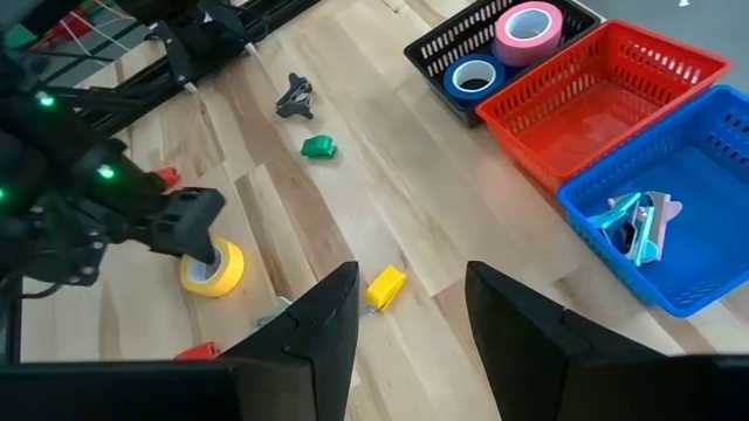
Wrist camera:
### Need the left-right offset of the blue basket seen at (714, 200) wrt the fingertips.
10.1 inches to the right

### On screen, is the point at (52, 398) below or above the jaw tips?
below

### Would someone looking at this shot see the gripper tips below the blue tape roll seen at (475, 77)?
yes

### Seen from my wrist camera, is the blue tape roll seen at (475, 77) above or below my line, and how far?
1.8 inches up

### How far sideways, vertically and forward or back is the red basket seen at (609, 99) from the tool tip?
8.2 inches to the right; 1.1 inches up; 11.1 inches forward

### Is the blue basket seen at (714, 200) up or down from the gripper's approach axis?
down

